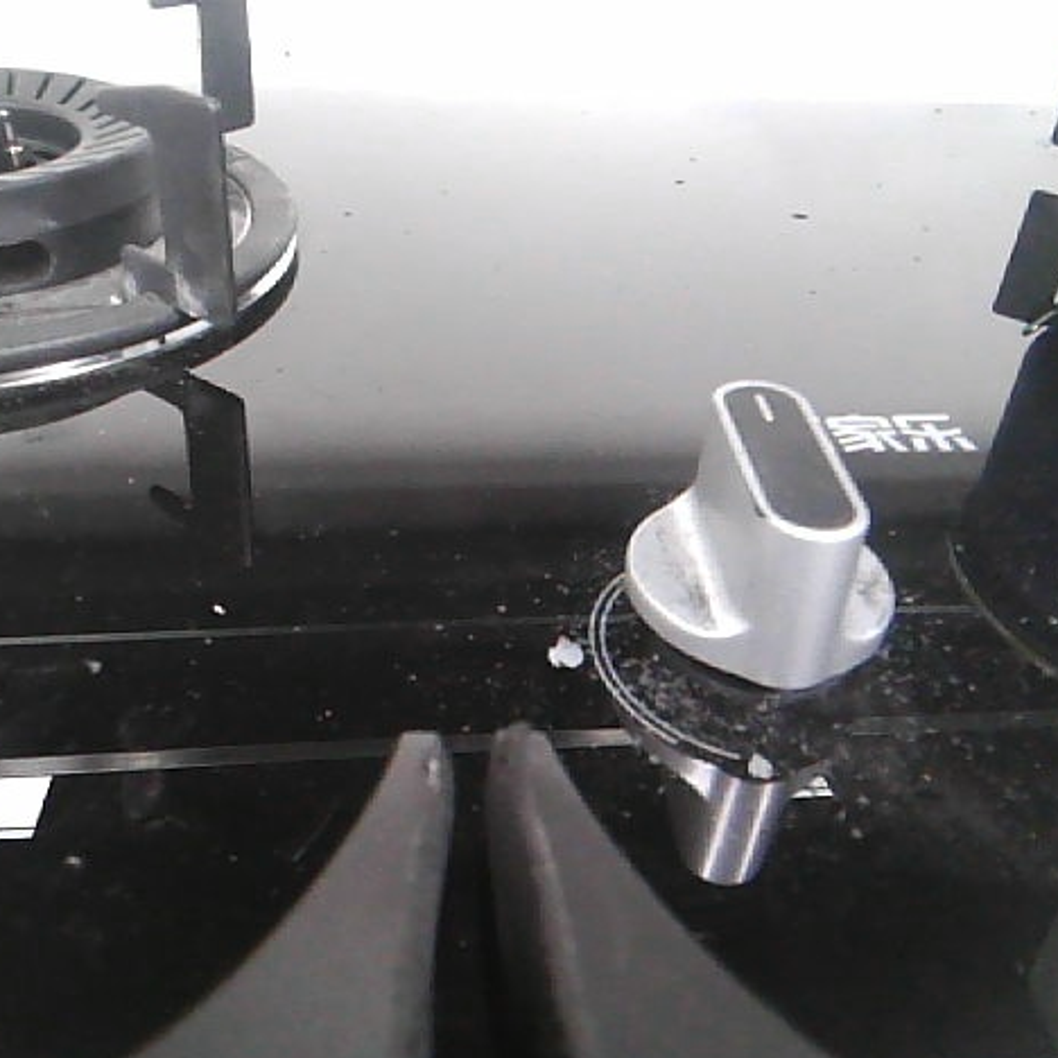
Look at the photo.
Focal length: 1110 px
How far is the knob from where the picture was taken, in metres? 0.168 meters
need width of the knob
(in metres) 0.040 meters
